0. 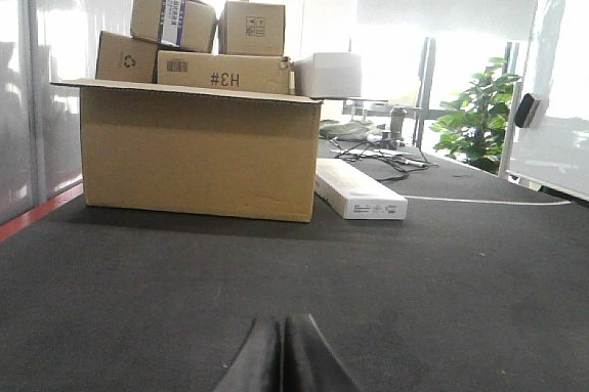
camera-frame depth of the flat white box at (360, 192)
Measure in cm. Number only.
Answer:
111.8
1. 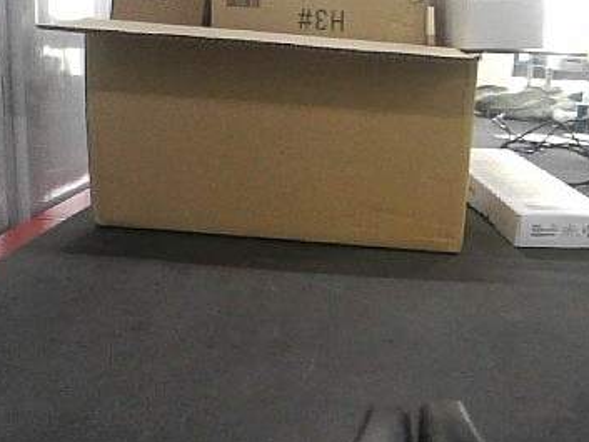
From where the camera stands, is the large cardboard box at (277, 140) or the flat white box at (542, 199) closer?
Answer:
large cardboard box
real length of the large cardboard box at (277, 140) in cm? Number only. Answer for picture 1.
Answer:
44.3
